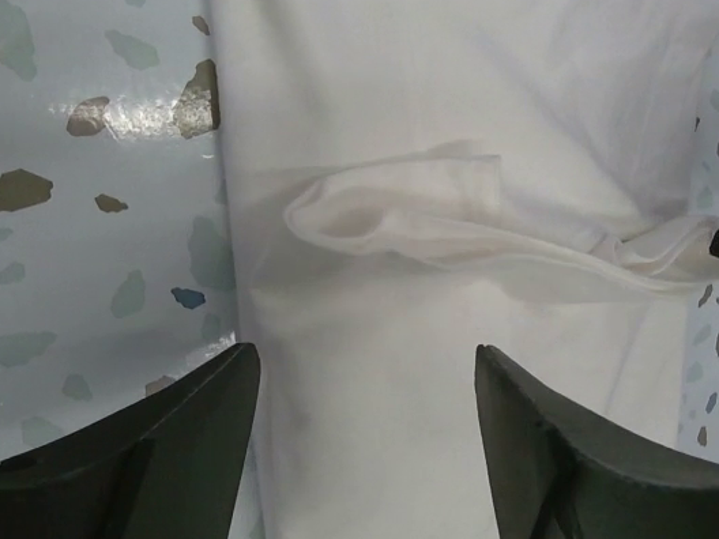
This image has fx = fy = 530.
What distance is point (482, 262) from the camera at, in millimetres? Close to 185 millimetres.
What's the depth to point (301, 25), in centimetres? The depth is 18.1 centimetres.
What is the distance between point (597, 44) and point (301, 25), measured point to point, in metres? Around 0.152 metres, point to point.
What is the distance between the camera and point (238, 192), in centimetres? Depth: 18.2 centimetres.
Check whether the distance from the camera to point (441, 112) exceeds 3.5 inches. Yes.
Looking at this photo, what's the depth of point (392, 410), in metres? Around 0.222 metres.
